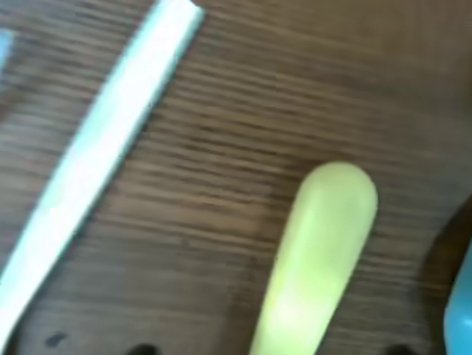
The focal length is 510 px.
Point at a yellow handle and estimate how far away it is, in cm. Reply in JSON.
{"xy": [306, 267], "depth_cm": 14.0}
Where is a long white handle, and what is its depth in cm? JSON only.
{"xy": [72, 204], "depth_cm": 13.0}
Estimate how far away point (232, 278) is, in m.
0.142
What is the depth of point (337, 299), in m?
0.144
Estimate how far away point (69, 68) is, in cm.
12.6
